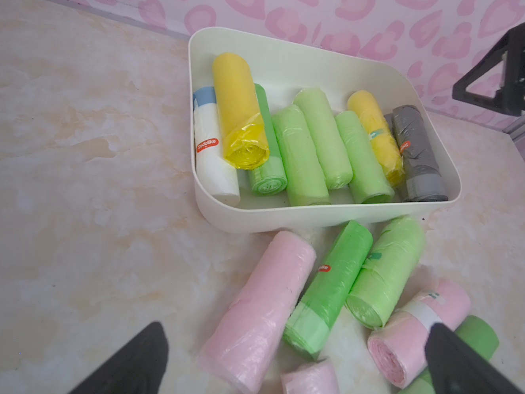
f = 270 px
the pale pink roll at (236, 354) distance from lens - 21 centimeters
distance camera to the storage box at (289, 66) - 42 centimeters
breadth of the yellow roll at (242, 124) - 4 centimeters
